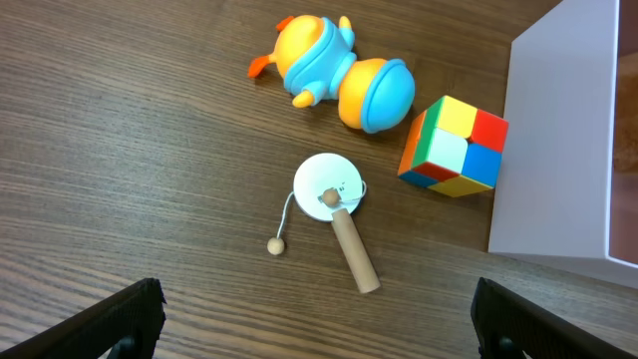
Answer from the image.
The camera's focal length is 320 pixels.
Prompt: How far away from the viewer does the point at [554, 80] sit? I need it in inches. Answer in JSON.
Response: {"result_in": 9.0}

Prompt: the depth at the point at [196, 76]? I need it in inches. Answer in JSON.
Response: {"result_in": 9.7}

Prompt: Camera distance of the point at [186, 58]? I need it in inches. Answer in JSON.
Response: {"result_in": 9.8}

